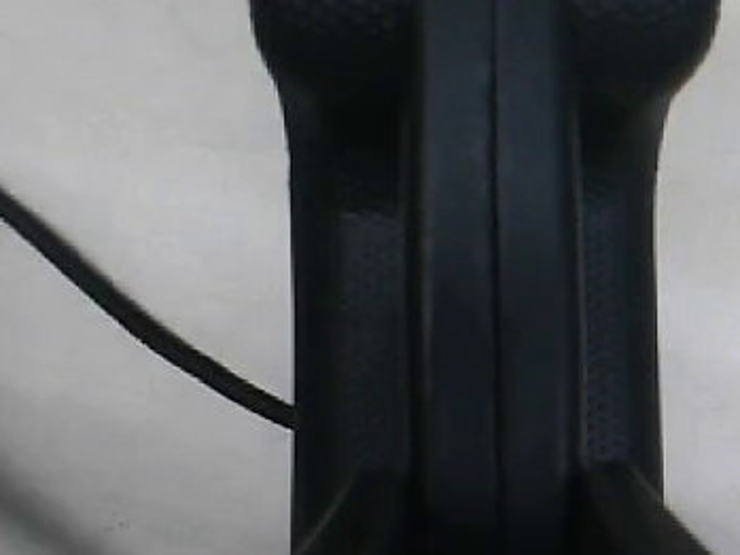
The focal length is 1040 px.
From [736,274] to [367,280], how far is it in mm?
219

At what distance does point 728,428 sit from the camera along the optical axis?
1.051 feet

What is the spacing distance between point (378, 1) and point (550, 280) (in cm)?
3.7

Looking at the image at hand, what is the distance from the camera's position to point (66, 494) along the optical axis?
0.34m

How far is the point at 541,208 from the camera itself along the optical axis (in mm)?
113

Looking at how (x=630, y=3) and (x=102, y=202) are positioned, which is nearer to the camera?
(x=630, y=3)

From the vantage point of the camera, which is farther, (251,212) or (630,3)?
(251,212)

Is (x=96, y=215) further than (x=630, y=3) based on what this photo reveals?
Yes

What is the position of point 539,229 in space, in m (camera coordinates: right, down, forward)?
(0.018, -0.005, 0.113)

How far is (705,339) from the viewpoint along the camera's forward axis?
0.32 metres

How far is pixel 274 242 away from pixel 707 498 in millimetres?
159

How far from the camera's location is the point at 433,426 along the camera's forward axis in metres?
0.11

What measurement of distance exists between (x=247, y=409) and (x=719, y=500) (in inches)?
5.97

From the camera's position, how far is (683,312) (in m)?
0.32

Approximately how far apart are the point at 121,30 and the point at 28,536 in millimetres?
164

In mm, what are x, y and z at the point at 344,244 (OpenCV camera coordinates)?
(-3, -4, 140)

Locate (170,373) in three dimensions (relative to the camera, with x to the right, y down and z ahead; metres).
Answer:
(-0.063, 0.031, 0.338)

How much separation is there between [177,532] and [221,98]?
13.9 cm

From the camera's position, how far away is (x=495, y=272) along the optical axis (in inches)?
4.42

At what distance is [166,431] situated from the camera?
33.6 centimetres

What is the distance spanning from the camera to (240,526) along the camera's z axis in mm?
332
